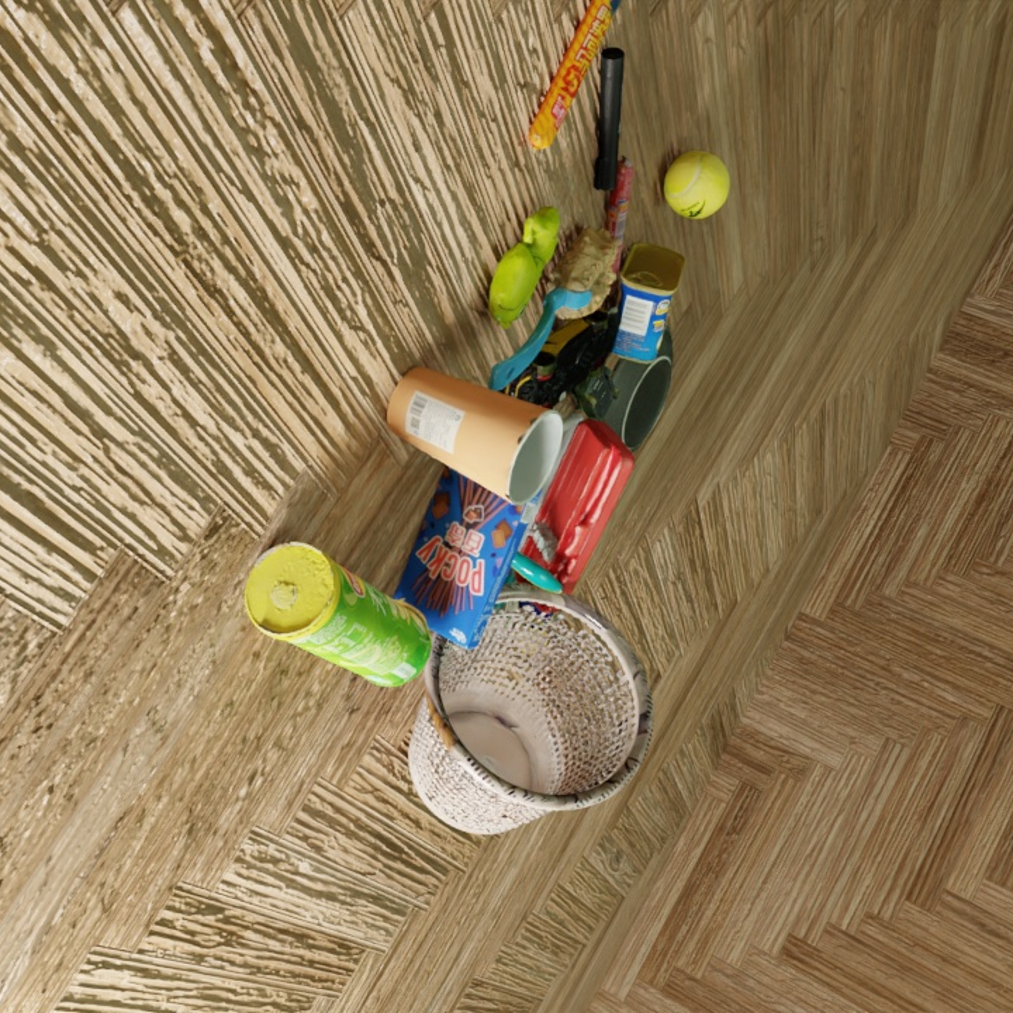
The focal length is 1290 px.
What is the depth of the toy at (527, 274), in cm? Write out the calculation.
Edge pixels: (553, 206), (495, 320)
Actual span ~ 10.6 cm
Apparent span = sqrt((553 - 495)**2 + (320 - 206)**2) = 128 px
Distance from the camera = focal length * actual span / apparent span = 1290 * 10.6 / 128 = 106.8 cm
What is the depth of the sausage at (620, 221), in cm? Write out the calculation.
Edge pixels: (626, 158), (614, 268)
Actual span ~ 10.4 cm
Apparent span = sqrt((626 - 614)**2 + (268 - 158)**2) = 111 px
Distance from the camera = focal length * actual span / apparent span = 1290 * 10.4 / 111 = 120.9 cm
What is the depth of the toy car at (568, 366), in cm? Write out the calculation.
Edge pixels: (502, 389), (608, 389)
Actual span ~ 9.9 cm
Apparent span = 608 - 502 = 106 px
Distance from the camera = focal length * actual span / apparent span = 1290 * 9.9 / 106 = 120.5 cm
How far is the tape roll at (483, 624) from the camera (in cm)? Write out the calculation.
Edge pixels: (456, 646), (505, 603)
Actual span ~ 6.8 cm
Apparent span = sqrt((505 - 456)**2 + (646 - 603)**2) = 65 px
Distance from the camera = focal length * actual span / apparent span = 1290 * 6.8 / 65 = 135.0 cm
